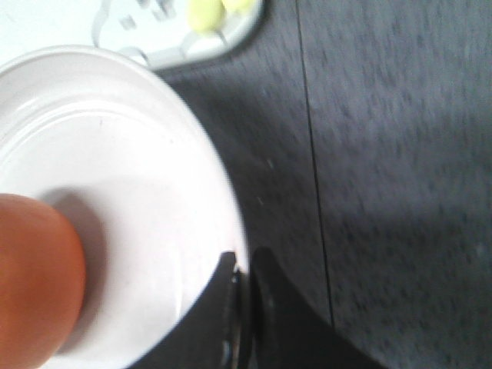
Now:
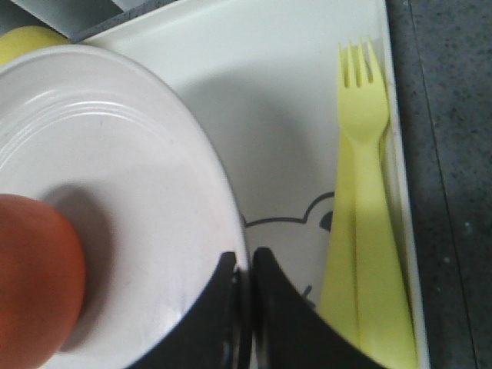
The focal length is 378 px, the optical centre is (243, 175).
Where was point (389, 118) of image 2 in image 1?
out of view
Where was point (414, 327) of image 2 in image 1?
out of view
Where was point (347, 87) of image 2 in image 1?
out of view
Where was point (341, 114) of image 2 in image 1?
out of view
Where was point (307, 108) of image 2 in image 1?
out of view
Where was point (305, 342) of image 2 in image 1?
on the gripper
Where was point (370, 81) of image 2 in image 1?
out of view
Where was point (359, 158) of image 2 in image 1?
out of view
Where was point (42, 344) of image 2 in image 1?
moved
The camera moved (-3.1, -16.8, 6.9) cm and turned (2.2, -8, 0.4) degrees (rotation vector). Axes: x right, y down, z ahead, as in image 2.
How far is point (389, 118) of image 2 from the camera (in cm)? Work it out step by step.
Match in image 1: out of view, so can't triangulate
Estimated depth ~ 18.7 cm
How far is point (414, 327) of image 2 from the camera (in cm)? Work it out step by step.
Match in image 1: out of view, so can't triangulate
Estimated depth ~ 15.8 cm
